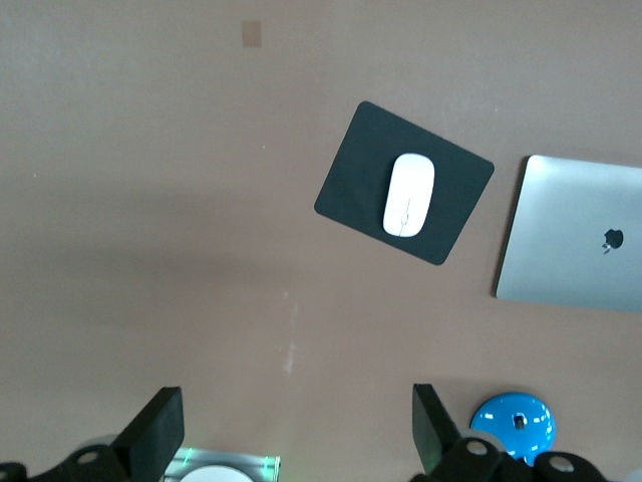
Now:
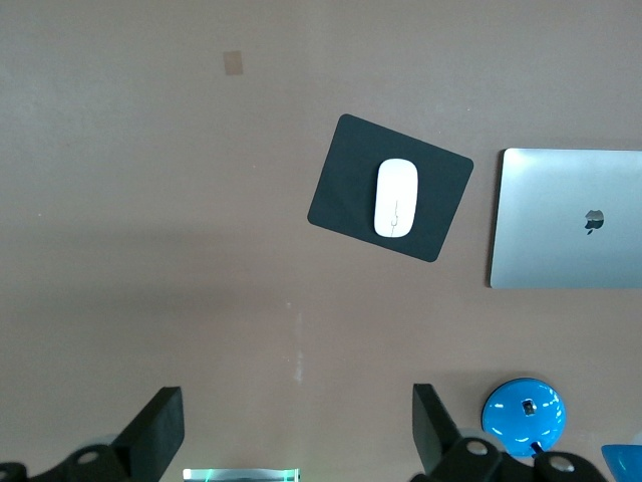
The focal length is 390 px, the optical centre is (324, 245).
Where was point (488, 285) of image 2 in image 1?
[493, 295]
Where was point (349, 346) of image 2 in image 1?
[343, 343]
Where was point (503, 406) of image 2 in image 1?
[493, 417]
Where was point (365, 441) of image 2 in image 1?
[350, 438]
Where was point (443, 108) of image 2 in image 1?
[470, 106]
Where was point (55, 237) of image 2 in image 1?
[50, 200]
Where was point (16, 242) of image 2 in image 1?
[9, 202]
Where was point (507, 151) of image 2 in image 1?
[531, 157]
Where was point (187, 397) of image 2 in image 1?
[173, 376]
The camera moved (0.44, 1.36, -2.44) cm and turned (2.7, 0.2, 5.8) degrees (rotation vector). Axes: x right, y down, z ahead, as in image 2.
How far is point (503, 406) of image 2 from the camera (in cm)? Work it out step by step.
Same point in image 1: (493, 417)
Lens distortion: small
Corrected for the turn = (493, 417) rotated by (-2.7, -0.2, -5.8) degrees = (513, 421)
Disparity in y = 421 − 406 = 15 px
Pixels from centre = 421 − 245 = 176 px
Depth = (focal length × move down − pixels from centre × move ahead) / disparity = (390 × 1.36 − 176 × (-2.44)) / 15 = (530.4 − (-429.44)) / 15 = 959.84 / 15 = 64.0 cm
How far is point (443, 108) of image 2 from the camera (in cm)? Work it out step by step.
Same point in image 1: (470, 106)
Lens distortion: small
Corrected for the turn = (470, 106) rotated by (-2.7, -0.2, -5.8) degrees = (452, 113)
Disparity in x = 452 − 443 = 9 px, too small to triangulate
Depth ≈ 55.0 cm
